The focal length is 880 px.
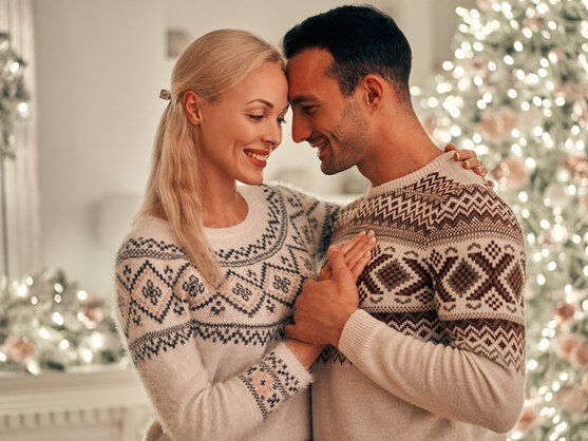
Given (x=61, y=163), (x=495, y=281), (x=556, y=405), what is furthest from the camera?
(x=61, y=163)

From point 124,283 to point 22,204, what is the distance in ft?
8.78

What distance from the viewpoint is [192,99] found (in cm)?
189

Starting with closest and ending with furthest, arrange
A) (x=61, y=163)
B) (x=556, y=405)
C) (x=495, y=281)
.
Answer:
(x=495, y=281) < (x=556, y=405) < (x=61, y=163)

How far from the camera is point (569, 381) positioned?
3.42 metres

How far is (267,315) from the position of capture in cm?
186

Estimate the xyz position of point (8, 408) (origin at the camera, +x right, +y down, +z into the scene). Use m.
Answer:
(-1.12, 0.74, 3.48)

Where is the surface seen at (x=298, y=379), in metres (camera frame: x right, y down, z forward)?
(0.01, 0.32, 1.79)

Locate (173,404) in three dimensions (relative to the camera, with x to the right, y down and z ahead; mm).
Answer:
(-233, 356, 1701)

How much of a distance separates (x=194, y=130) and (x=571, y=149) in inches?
76.7

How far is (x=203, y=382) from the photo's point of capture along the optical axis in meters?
1.73

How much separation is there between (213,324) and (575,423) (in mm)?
2168

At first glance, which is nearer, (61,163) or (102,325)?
(102,325)

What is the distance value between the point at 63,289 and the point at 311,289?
2.00 meters

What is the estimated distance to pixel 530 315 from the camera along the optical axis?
3.37m

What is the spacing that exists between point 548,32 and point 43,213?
2.59 metres

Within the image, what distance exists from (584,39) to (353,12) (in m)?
1.81

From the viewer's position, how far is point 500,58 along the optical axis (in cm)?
348

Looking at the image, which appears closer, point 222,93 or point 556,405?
point 222,93

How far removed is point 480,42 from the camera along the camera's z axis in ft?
11.5

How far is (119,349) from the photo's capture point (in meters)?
3.63

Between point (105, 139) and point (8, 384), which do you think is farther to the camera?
point (105, 139)

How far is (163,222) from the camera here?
1.83 metres
